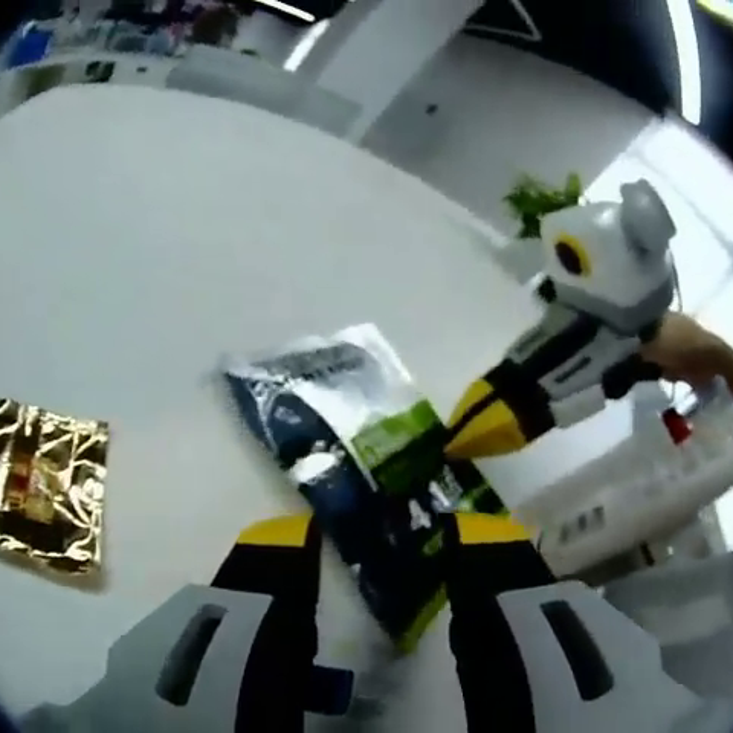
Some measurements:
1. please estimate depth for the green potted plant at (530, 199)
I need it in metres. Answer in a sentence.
The green potted plant at (530, 199) is at a depth of 0.759 m.
